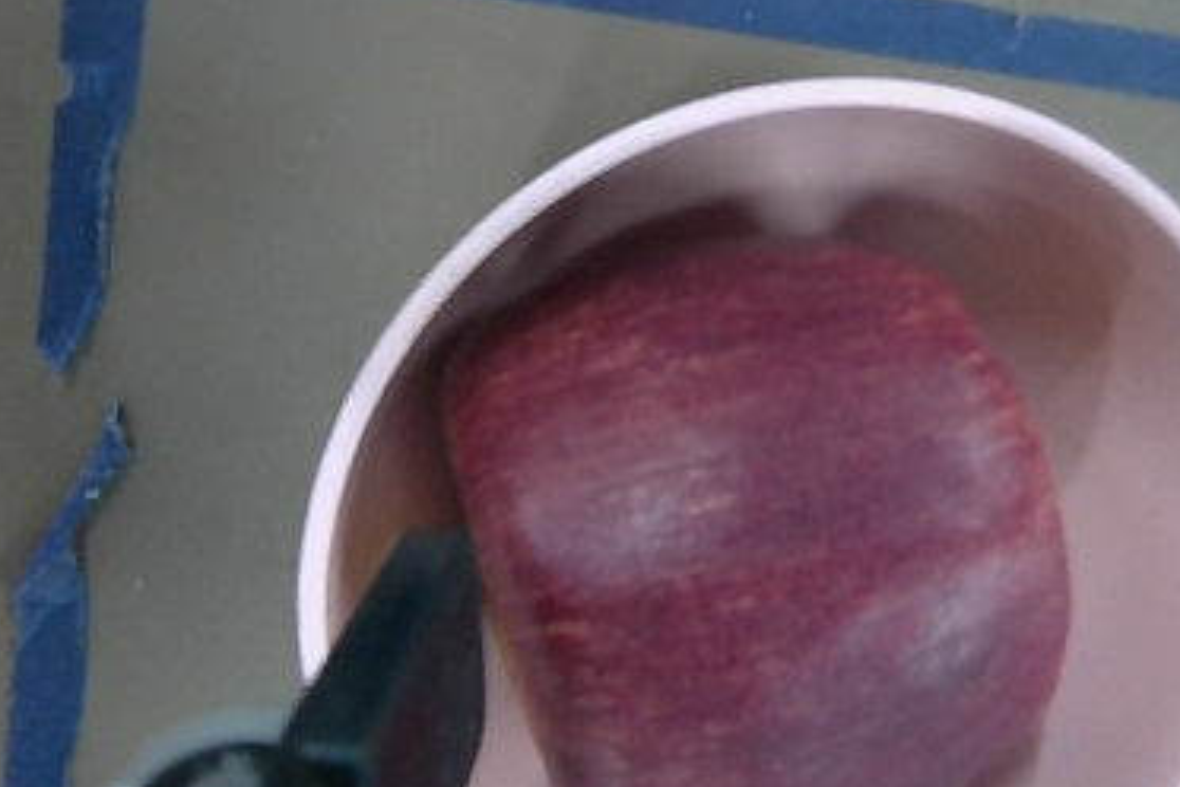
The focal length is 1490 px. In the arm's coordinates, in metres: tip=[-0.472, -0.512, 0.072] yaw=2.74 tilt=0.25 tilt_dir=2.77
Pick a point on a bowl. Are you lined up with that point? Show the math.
Bowl: at (1114, 312)
Where the gripper would land: (882, 520)
Error right in the picture ≈ 0.043 m
Error up in the picture ≈ 0.013 m
Picture right, in the arm's axes = (cos(yaw), sin(yaw)) = (cos(2.74), sin(2.74)) = (-0.920, 0.391)
Picture up, in the arm's axes = (-sin(yaw), cos(yaw)) = (-0.391, -0.920)
Move = error right × picture right + error up × picture up = 0.043 × (-0.920, 0.391) + 0.013 × (-0.391, -0.920) = (-0.045, 0.005) m
Target = tip + move = (-0.472, -0.512) + (-0.045, 0.005) = (-0.517, -0.507) m
Length of the move = √((-0.045)² + 0.005²) = 0.045 m
Lined up (within 0.02 m)? 0.045 ≥ 0.02, so no
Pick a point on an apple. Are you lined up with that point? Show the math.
Apple: at (756, 487)
Where the gripper would land: (882, 520)
Error right in the picture ≈ -0.014 m
Error up in the picture ≈ 0.005 m
Picture right, in the arm's axes = (cos(yaw), sin(yaw)) = (cos(2.74), sin(2.74)) = (-0.920, 0.391)
Picture up, in the arm's axes = (-sin(yaw), cos(yaw)) = (-0.391, -0.920)
Move = error right × picture right + error up × picture up = -0.014 × (-0.920, 0.391) + 0.005 × (-0.391, -0.920) = (0.011, -0.010) m
Target = tip + move = (-0.472, -0.512) + (0.011, -0.010) = (-0.461, -0.522) m
Length of the move = √(0.011² + (-0.010)²) = 0.015 m
Lined up (within 0.02 m)? 0.015 < 0.02, so yes
